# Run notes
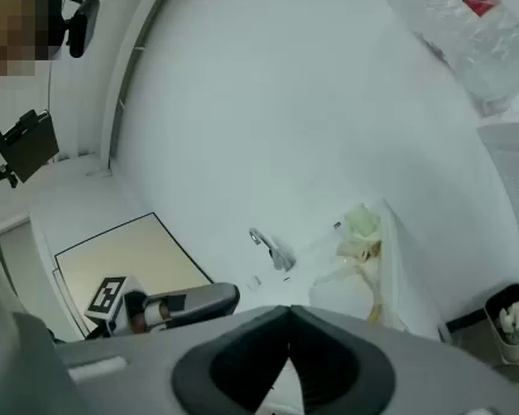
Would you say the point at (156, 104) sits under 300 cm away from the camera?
yes
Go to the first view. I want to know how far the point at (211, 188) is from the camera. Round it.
103 cm
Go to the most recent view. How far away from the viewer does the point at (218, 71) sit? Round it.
78 cm
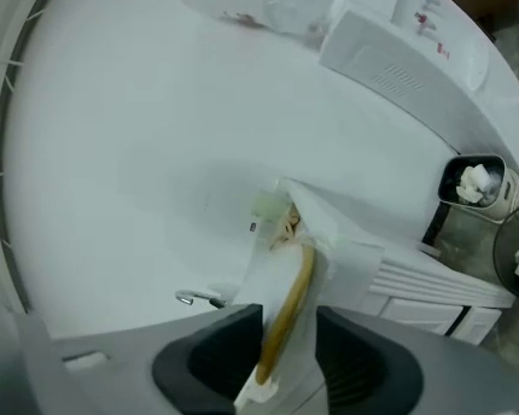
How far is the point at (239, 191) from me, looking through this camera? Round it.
61 cm
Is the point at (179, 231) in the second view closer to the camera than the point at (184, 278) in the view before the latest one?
yes
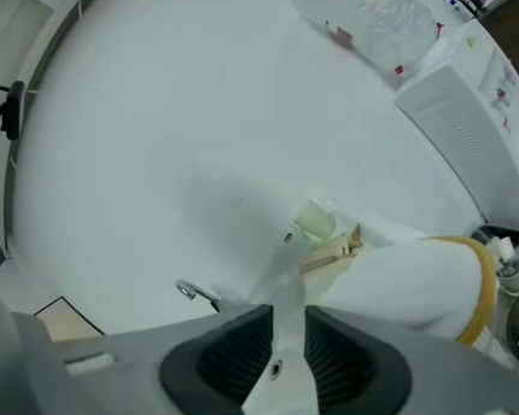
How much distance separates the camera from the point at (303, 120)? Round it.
52 cm
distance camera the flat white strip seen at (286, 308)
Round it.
48 cm
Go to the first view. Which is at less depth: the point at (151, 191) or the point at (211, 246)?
the point at (211, 246)
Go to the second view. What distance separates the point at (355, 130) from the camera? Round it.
53 cm
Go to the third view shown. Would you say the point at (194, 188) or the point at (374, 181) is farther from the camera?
the point at (194, 188)
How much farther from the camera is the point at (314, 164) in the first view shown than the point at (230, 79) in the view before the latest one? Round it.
13 cm
